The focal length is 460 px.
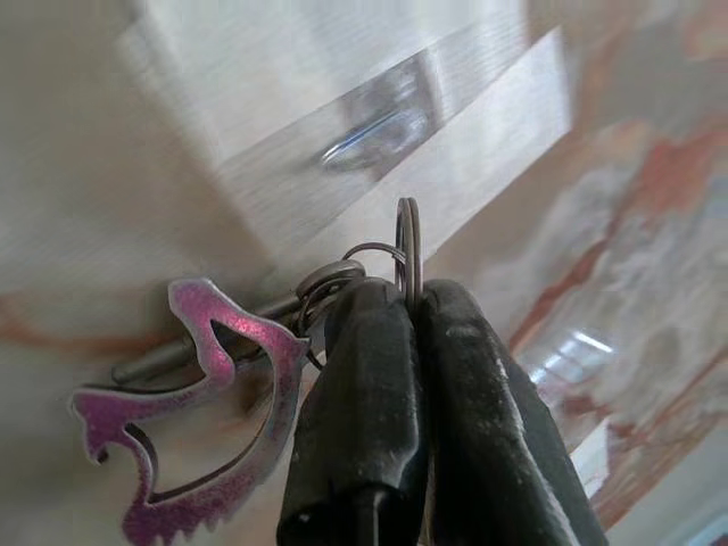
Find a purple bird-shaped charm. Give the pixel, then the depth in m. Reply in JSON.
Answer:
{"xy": [217, 388], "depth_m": 0.105}

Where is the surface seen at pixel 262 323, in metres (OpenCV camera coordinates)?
(-0.023, 0.014, 0.106)

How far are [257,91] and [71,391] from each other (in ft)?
0.257

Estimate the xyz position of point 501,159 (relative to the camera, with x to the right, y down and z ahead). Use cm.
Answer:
(4.4, -3.3, 14.2)

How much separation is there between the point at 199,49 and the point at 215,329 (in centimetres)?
5.9

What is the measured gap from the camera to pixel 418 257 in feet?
0.340

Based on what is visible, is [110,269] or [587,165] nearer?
[110,269]

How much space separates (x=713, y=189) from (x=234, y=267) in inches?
10.08

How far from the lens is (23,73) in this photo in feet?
0.244

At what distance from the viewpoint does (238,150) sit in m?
0.098

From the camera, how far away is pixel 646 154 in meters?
0.187

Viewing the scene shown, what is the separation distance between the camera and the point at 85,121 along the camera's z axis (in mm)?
82

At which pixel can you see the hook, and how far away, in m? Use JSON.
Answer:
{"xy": [370, 137], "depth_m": 0.114}

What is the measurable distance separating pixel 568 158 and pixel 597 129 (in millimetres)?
15

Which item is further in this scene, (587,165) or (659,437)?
(659,437)

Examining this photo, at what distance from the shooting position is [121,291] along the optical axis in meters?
0.098

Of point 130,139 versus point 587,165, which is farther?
point 587,165

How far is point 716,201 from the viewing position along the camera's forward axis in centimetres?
24.8

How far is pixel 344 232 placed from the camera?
4.80 inches
